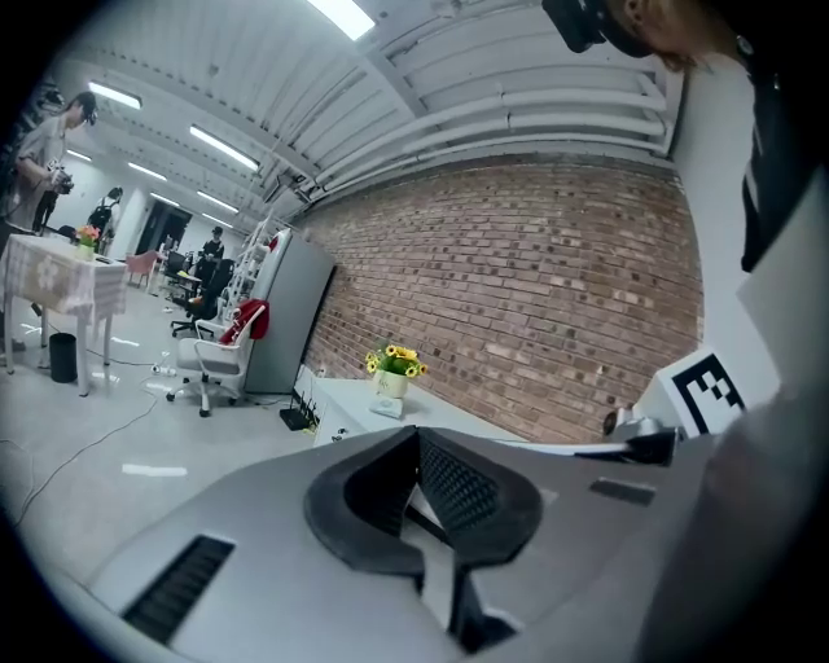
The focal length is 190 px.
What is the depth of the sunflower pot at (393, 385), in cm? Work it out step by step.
Physical span: about 11.6 cm
Opposite edges: (373, 380), (405, 388)
Span in the image = sqrt((405 - 373)^2 + (388 - 380)^2) = 33 px
Distance from the camera = focal length * physical span / span in the image = 190 * 11.6 / 33 = 66.8 cm
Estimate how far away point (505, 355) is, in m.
0.904
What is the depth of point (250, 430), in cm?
105.8
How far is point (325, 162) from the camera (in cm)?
213.2
